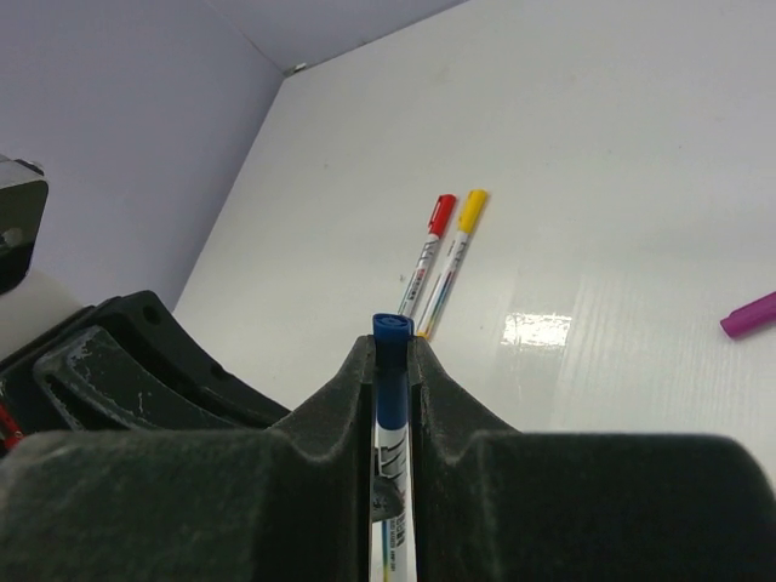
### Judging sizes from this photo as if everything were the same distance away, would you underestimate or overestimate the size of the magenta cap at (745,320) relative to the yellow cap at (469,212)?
Overestimate.

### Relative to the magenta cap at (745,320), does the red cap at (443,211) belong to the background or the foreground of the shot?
The background.

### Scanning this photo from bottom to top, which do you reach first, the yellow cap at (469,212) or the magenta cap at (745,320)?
The magenta cap.

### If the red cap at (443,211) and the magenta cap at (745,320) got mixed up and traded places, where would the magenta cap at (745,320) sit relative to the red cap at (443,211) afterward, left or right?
Left.

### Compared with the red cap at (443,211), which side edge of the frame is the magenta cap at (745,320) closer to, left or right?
Right.

